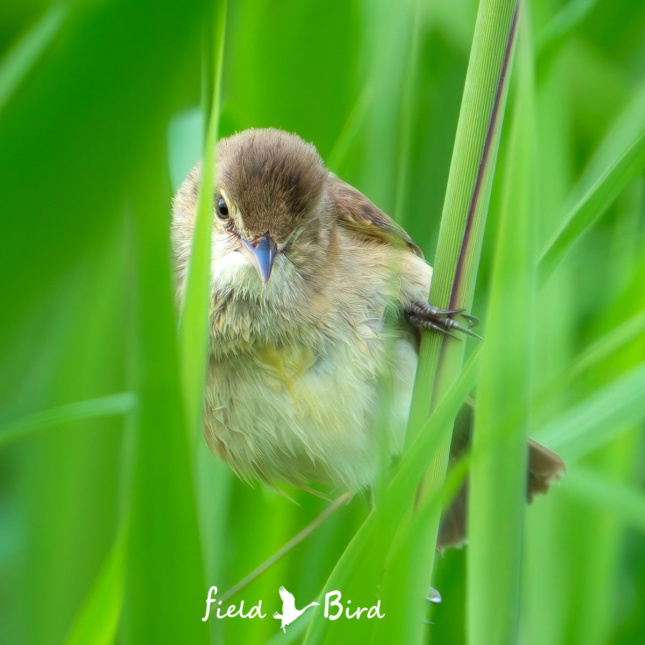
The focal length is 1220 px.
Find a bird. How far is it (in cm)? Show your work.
Position in the image: (313, 322)
Endpoints: (229, 138), (438, 544)
Size in the image = √((438 - 229)² + (544 - 138)²) = 457 px
Physical size ≈ 10.5 cm
Depth = focal length × physical size / size in the image = 1220 × 10.5 / 457 = 28.0 cm
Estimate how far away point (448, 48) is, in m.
0.290
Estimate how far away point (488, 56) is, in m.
0.207
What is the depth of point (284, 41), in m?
0.237
